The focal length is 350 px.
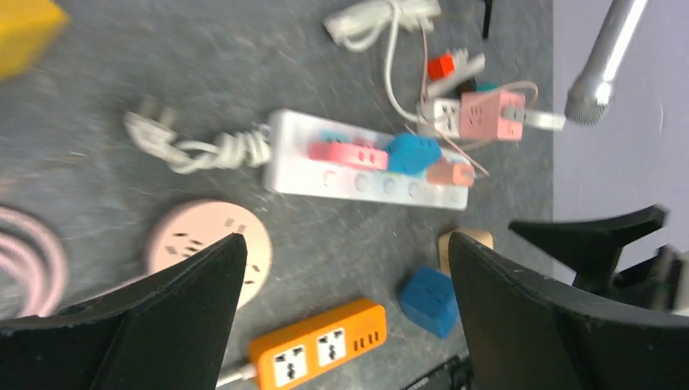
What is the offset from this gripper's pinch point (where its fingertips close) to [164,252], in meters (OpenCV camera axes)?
(-0.145, 0.026, 0.128)

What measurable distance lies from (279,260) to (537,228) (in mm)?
261

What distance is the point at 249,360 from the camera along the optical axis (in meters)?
0.36

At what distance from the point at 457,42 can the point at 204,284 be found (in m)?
0.53

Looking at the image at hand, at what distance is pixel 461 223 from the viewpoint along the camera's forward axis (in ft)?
1.82

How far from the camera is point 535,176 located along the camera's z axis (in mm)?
691

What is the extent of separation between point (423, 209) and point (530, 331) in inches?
16.65

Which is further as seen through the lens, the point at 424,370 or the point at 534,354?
the point at 424,370

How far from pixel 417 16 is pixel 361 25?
9.5 centimetres

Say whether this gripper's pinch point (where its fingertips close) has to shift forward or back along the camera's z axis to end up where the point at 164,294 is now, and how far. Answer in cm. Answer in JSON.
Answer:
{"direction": "back", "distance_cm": 6.5}

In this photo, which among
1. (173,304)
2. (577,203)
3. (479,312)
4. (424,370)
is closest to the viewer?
(173,304)

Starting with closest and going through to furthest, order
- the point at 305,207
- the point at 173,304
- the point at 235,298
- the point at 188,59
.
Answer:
the point at 173,304 → the point at 235,298 → the point at 188,59 → the point at 305,207

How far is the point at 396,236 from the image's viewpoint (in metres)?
0.47

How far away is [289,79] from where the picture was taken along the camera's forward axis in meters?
0.36

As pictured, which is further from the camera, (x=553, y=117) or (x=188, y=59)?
(x=553, y=117)

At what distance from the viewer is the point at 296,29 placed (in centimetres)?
36.4

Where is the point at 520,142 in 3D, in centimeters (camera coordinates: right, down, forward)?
(31.6, -9.9, 64.8)

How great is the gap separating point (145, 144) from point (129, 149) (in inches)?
0.83

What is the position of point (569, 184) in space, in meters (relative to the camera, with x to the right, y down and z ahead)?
(0.467, -0.024, 0.741)

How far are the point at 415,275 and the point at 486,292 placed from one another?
37.9cm

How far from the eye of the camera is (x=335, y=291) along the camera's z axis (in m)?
0.42

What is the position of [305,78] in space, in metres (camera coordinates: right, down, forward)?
(-0.047, -0.125, 0.373)

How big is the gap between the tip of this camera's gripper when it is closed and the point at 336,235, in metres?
0.26

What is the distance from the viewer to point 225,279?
0.400ft

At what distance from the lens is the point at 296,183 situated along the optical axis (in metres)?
0.34

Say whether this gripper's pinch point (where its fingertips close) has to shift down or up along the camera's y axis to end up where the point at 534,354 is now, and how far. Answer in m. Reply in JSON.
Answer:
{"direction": "down", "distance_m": 0.018}

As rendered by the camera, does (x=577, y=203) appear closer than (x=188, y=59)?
No
